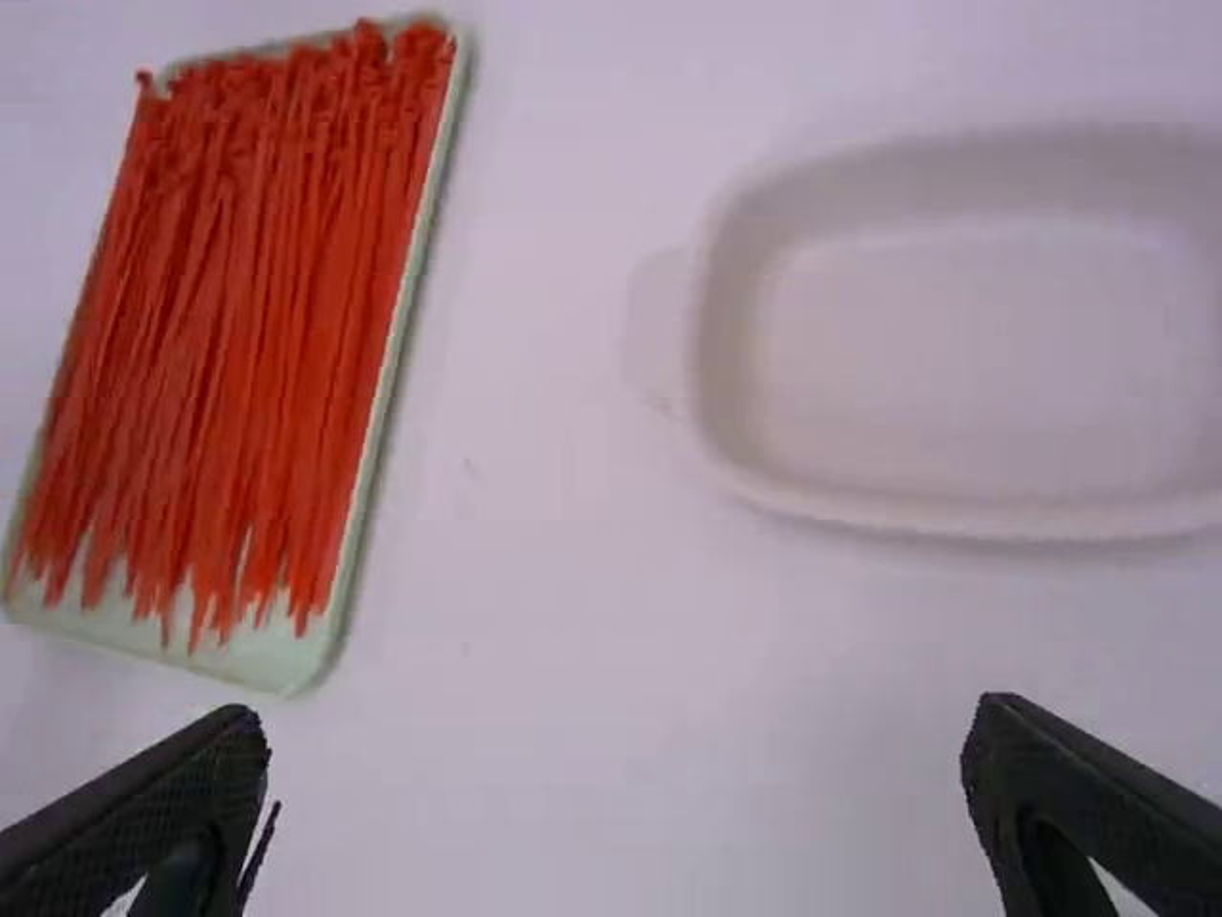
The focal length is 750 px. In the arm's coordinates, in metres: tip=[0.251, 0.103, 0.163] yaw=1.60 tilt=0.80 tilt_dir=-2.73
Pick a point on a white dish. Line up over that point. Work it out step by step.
White dish: pixel (862, 503)
Spot straight below the gripper: (813, 699)
Error right in the image ≈ 0.025 m
Error up in the image ≈ 0.062 m
Image right, in the arm's axes = (cos(yaw), sin(yaw)) = (cos(1.60), sin(1.60)) = (-0.029, 1.000)
Image up, in the arm's axes = (-sin(yaw), cos(yaw)) = (-1.000, -0.029)
Move = error right * image right + error up * image up = 0.025 * (-0.029, 1.000) + 0.062 * (-1.000, -0.029) = (-0.063, 0.023) m
Goal = tip + move = (0.251, 0.103) + (-0.063, 0.023) = (0.188, 0.126) m
Distance to move = sqrt((-0.063)^2 + 0.023^2) = 0.067 m
Already lined up (within 0.02 m)? 0.067 >= 0.02, so no
